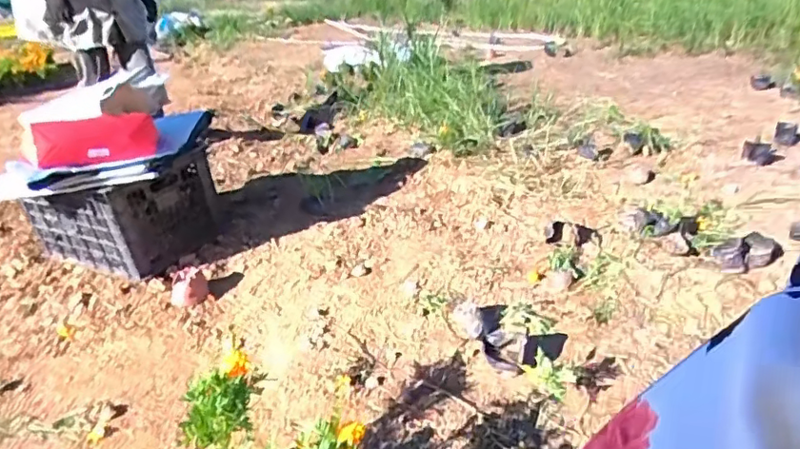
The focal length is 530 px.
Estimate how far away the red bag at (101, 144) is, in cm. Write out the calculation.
Opposite edges: (34, 147), (157, 132)
Actual span ≈ 29.7 cm
Span in pixels = sqrt((157 - 34)^2 + (147 - 132)^2) = 124 px
Distance from the camera = focal length * actual span / span in pixels = 530 * 29.7 / 124 = 126.9 cm
